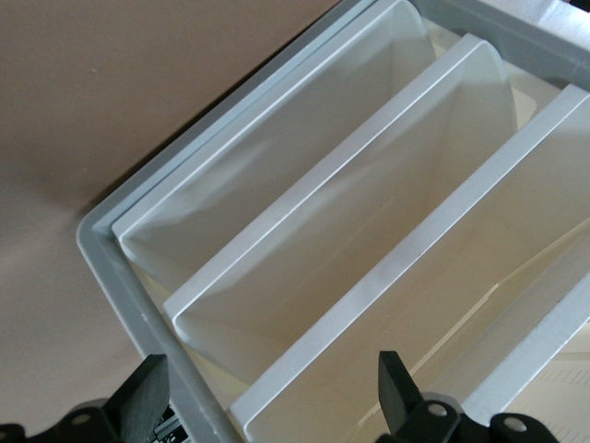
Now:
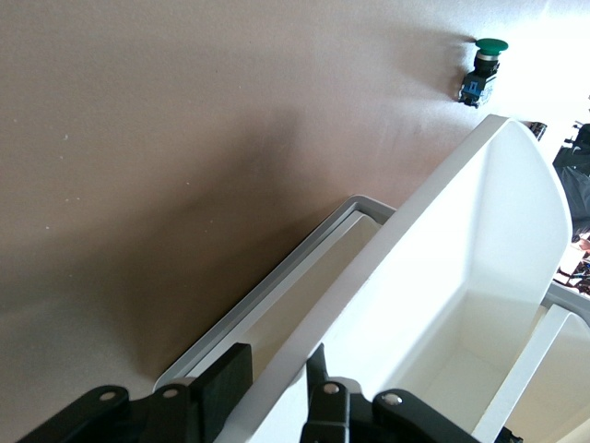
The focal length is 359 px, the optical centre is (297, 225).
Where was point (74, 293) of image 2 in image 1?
out of view
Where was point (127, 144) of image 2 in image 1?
out of view
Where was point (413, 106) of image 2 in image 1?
out of view
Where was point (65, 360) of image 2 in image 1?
out of view
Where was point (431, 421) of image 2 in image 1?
on the gripper
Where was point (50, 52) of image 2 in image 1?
out of view
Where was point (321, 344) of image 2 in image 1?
moved
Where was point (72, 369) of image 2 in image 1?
out of view
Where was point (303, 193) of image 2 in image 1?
out of view
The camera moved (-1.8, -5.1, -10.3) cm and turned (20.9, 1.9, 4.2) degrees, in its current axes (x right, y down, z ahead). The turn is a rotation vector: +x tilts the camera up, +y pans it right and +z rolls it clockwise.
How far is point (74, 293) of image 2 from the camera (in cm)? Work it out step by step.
In image 1: out of view, so can't triangulate
Estimated depth ≈ 22.6 cm
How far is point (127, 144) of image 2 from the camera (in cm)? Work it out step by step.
In image 1: out of view, so can't triangulate
Estimated depth ≈ 20.7 cm
